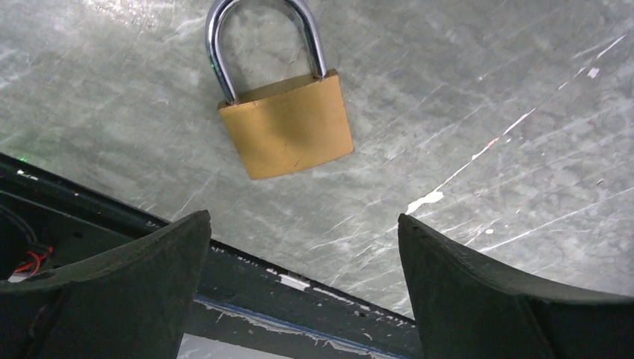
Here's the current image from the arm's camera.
From the hand's current position, the brass padlock is to the left.
Ignoring sideways offset, the silver shackle is ahead of the fingertips along the gripper's pointing direction by sixty-seven millimetres.
The camera is separated from the brass padlock by one hundred seventy-five millimetres.
To be in line with the silver shackle, the fingertips should slide forty-four millimetres to the left.
